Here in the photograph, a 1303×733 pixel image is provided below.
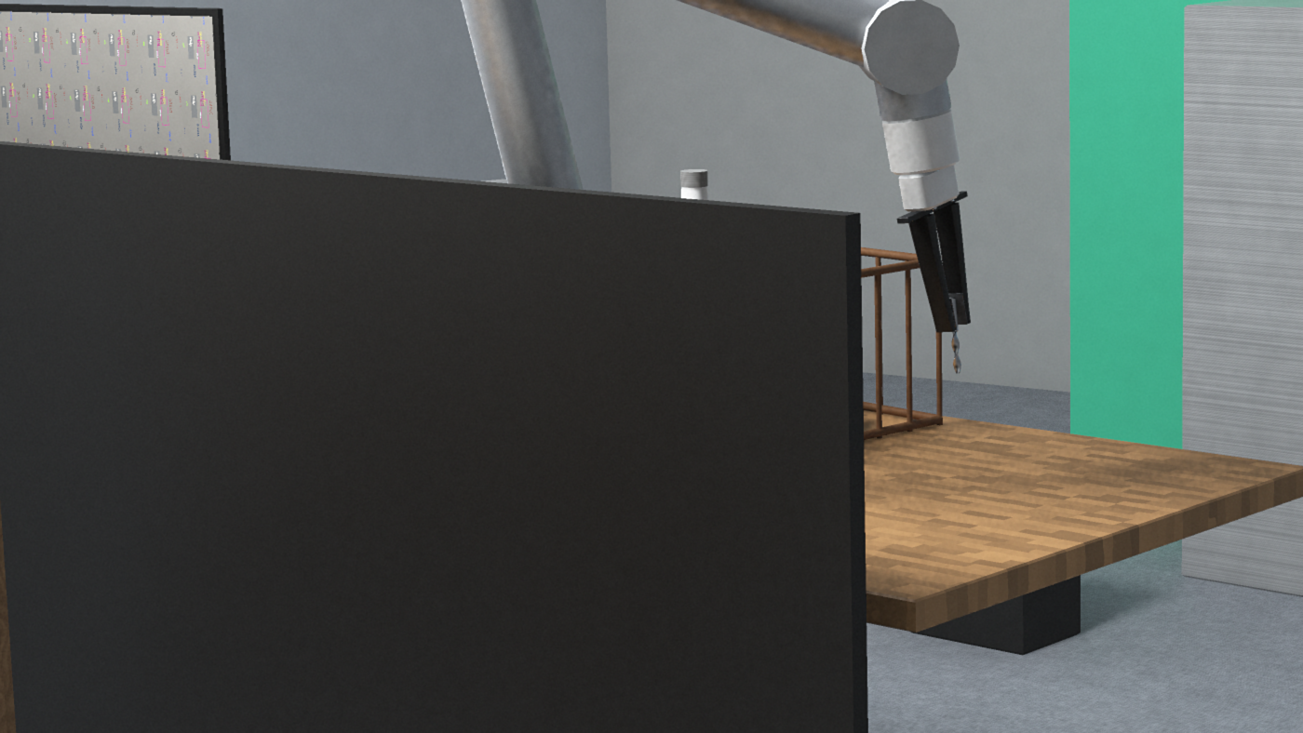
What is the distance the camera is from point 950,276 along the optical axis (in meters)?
2.985

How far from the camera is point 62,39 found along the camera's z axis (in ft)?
11.331

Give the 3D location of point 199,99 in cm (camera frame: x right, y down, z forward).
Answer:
(-50.9, -30.1, 332.4)

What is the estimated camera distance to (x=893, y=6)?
9.404 ft

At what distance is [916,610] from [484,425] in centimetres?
46.2

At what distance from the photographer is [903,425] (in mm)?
3301

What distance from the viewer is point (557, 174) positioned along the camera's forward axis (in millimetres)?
2897

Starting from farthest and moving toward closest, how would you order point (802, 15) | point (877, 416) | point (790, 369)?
point (877, 416) → point (802, 15) → point (790, 369)

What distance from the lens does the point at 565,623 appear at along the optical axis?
274.8cm

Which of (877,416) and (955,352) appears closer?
(955,352)

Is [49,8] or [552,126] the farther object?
[49,8]

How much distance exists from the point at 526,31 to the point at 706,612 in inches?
24.54

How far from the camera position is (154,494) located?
3147 mm

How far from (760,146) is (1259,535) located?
2.455 meters

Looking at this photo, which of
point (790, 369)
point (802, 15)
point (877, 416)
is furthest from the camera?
point (877, 416)

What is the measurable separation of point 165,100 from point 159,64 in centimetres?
4.2

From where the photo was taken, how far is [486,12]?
286.5cm

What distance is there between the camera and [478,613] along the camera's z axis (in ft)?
9.276

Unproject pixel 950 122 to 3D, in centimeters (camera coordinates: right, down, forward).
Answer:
(29.6, -24.2, 292.4)

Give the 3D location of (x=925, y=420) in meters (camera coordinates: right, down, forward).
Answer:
(0.309, 0.061, 3.324)

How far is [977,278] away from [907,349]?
3.615 m

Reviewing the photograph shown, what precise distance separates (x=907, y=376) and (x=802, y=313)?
0.824 m
